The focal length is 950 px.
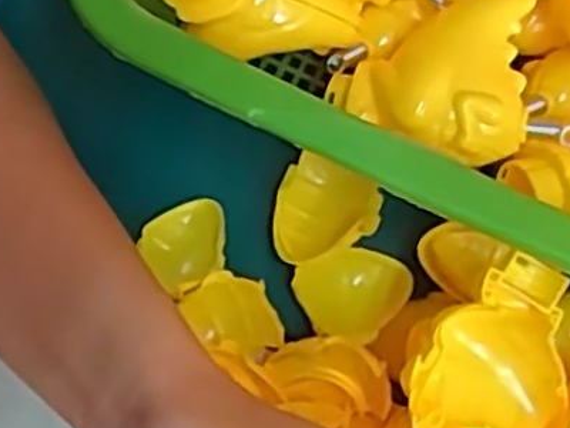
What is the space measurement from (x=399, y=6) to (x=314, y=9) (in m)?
0.042

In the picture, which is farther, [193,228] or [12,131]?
[193,228]

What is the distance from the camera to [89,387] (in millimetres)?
266

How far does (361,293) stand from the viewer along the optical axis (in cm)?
38.1

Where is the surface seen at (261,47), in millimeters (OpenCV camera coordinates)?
(-8, -57, 326)

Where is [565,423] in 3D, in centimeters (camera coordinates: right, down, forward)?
(9.0, 6.7, 31.9)

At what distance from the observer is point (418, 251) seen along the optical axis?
0.379 metres

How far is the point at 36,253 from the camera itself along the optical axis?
0.954 feet

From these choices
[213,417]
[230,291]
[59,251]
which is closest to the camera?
[213,417]

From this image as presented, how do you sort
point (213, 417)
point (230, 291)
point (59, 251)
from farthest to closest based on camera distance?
point (230, 291)
point (59, 251)
point (213, 417)

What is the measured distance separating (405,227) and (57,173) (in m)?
0.143

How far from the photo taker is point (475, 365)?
32.6 centimetres

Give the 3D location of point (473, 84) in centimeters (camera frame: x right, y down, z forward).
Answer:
(6.2, -4.3, 32.0)

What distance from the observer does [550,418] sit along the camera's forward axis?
1.053ft

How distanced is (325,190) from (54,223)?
0.409ft

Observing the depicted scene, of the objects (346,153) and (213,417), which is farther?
(346,153)

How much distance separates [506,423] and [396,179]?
0.305 feet

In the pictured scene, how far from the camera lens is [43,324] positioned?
0.920ft

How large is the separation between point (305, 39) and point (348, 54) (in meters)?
0.025

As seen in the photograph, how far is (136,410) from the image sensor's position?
0.248 m

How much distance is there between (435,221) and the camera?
0.376 m

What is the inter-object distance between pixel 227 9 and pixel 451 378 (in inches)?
5.66
